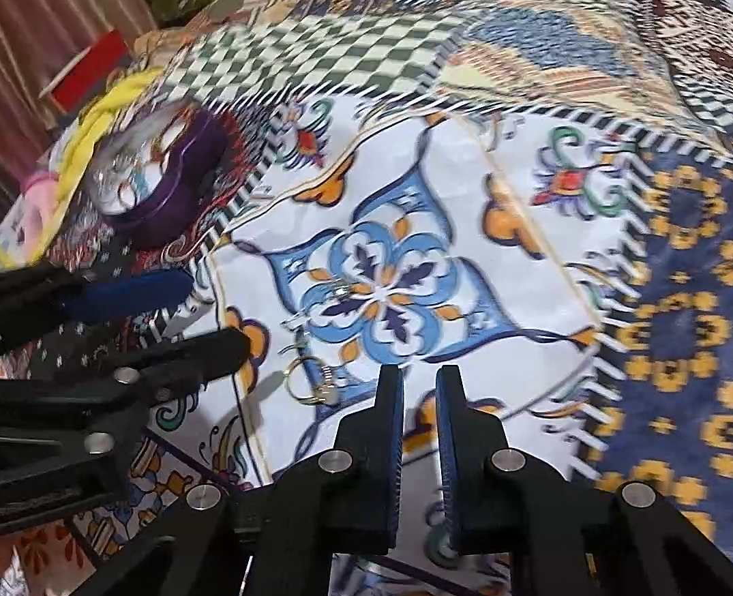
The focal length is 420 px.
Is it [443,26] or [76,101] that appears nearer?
[443,26]

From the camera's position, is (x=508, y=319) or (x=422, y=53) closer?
(x=508, y=319)

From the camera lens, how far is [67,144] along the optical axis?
2.163 ft

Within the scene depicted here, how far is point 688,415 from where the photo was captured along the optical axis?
0.317ft

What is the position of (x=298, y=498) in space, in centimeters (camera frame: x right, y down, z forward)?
(-1.2, 3.5, 6.7)

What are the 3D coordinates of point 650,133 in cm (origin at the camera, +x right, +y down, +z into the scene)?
(13.4, -7.8, 15.6)

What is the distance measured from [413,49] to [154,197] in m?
0.174

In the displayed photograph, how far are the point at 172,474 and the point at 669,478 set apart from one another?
0.183 m

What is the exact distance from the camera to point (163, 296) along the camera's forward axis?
6.77 inches

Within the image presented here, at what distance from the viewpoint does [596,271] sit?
0.513 feet

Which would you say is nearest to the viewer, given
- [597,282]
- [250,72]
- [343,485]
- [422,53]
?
[343,485]

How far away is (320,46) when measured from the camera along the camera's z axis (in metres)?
0.252

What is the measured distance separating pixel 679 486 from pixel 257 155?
0.259 meters

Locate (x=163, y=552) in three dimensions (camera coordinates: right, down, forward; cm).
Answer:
(-3.4, 4.1, 5.4)

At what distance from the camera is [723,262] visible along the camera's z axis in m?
0.120

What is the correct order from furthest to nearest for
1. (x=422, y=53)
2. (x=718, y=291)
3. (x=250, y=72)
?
1. (x=250, y=72)
2. (x=422, y=53)
3. (x=718, y=291)

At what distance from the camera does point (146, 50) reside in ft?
2.560

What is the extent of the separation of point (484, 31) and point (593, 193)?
15.1cm

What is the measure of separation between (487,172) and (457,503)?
0.485 ft

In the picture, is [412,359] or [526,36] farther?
[526,36]

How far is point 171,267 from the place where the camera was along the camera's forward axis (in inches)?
8.54

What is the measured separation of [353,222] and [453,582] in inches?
6.17

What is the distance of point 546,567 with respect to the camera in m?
0.047
